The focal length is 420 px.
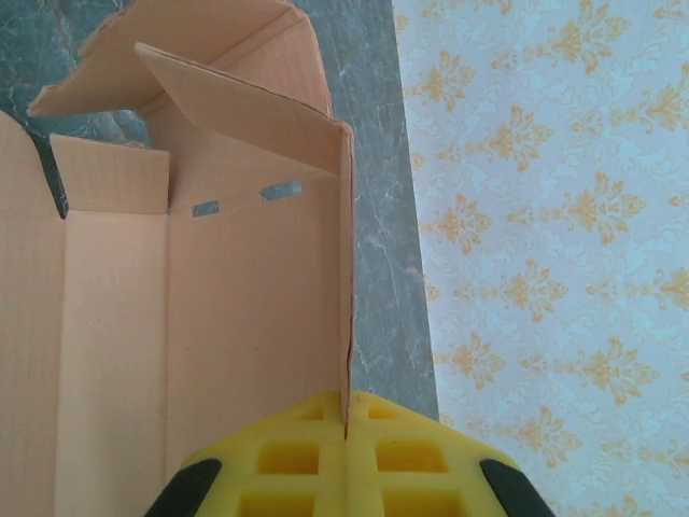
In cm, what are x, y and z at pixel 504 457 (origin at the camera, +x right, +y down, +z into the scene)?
(2.4, 3.2, 6.5)

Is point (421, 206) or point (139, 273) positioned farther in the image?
point (421, 206)

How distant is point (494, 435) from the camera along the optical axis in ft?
1.416

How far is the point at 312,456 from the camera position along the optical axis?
0.232 ft

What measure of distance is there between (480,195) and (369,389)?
213 millimetres

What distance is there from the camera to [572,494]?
0.395 m

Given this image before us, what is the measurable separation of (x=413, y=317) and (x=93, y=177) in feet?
1.002

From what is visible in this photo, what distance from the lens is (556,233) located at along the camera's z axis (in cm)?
37.8

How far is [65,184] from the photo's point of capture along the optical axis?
0.521 feet

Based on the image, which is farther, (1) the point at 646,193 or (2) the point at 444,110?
(2) the point at 444,110

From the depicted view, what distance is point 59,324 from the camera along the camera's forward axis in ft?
0.521

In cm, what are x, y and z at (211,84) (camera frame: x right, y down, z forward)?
(-3.1, -3.9, 9.5)

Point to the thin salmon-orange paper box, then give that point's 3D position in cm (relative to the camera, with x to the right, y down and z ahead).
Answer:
(215, 312), at (-4.8, 2.1, 15.1)

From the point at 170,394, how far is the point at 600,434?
14.84 inches

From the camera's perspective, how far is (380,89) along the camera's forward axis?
38.3 centimetres

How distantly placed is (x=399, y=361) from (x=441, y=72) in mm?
284

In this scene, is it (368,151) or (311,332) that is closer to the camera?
(311,332)

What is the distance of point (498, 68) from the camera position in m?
0.387
